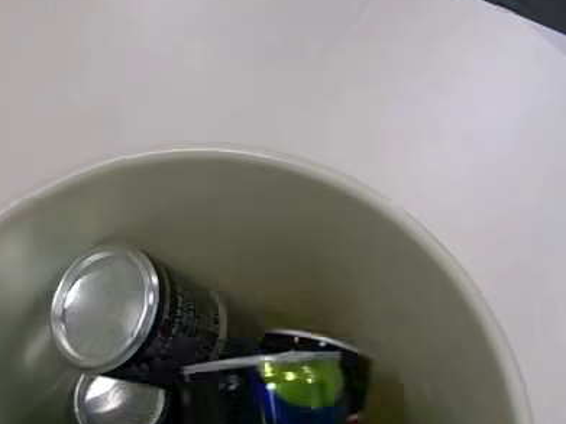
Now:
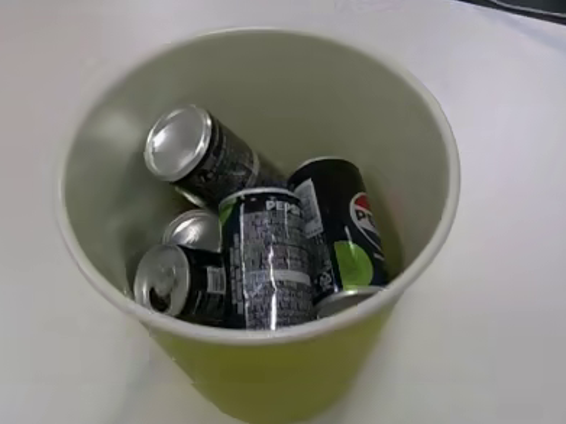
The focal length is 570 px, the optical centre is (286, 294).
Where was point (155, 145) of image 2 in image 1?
[68, 306]
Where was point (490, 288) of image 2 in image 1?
out of view
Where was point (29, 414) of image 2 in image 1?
out of view
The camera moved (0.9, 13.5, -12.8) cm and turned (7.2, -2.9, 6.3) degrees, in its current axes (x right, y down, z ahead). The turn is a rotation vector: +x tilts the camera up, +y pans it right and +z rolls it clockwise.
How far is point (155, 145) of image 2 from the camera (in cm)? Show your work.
Same point in image 1: (68, 306)
Lens distortion: small
Corrected for the turn = (68, 306) rotated by (-7.2, 2.9, -6.3) degrees = (104, 400)
Disparity in y = 400 - 145 = 255 px
Pixels from centre = 400 - 294 = 106 px
Depth = (focal length * move down - pixels from centre * move ahead) / disparity = (570 * 13.5 - 106 * (-12.8)) / 255 = (7695 - (-1356.8)) / 255 = 9051.8 / 255 = 35.5 cm
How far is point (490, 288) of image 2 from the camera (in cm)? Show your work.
Same point in image 1: out of view, so can't triangulate
Depth: about 51.2 cm
